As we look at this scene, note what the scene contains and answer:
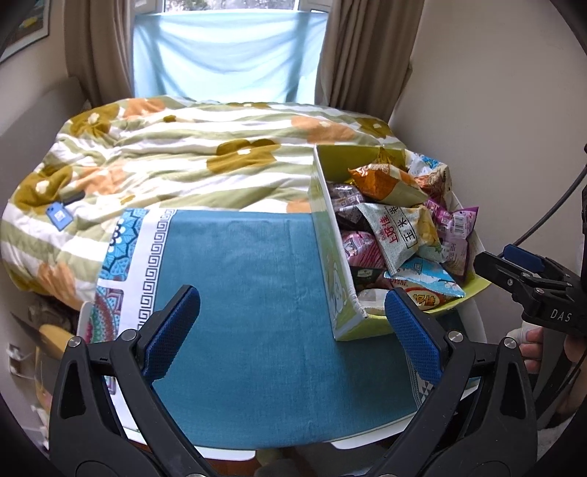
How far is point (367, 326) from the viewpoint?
0.733 ft

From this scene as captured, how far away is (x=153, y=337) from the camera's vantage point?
68 millimetres

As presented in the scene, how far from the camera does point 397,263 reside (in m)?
0.263

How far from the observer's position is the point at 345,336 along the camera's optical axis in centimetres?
26.5

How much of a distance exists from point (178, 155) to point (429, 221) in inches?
33.53

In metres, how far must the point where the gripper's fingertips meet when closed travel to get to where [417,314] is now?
0.072

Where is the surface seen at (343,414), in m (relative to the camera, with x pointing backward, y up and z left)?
(-0.219, -0.257, -0.067)

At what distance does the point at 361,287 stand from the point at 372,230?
88 mm

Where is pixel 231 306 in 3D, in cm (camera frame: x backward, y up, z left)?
(-30.6, -11.9, 9.0)

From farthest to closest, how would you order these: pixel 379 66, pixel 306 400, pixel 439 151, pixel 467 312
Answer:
pixel 379 66, pixel 439 151, pixel 467 312, pixel 306 400

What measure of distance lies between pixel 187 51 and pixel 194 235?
1302 mm

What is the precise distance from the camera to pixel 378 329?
0.244m

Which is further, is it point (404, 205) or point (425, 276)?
point (404, 205)

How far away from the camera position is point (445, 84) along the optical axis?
2.509 ft

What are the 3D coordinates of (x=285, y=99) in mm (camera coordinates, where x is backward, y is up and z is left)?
(-1357, 841, 49)

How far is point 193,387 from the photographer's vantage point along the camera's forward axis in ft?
0.725

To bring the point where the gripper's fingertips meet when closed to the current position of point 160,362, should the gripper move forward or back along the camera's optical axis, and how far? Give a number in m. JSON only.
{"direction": "back", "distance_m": 0.065}

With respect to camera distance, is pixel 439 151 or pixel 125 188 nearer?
pixel 125 188

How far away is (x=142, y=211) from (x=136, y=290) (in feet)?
0.591

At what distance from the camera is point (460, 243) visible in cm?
26.9

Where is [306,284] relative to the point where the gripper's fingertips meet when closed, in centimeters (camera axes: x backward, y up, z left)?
(-21.2, -5.9, -2.0)

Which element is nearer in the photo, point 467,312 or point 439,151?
point 467,312

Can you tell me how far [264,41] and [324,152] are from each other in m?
1.174

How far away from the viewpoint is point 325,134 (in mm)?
923

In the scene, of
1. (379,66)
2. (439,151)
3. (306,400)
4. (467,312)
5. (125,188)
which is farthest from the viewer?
(379,66)

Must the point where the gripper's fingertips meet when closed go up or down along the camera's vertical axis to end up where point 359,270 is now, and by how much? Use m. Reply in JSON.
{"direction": "down", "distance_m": 0.024}

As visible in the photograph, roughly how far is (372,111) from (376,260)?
136.6cm
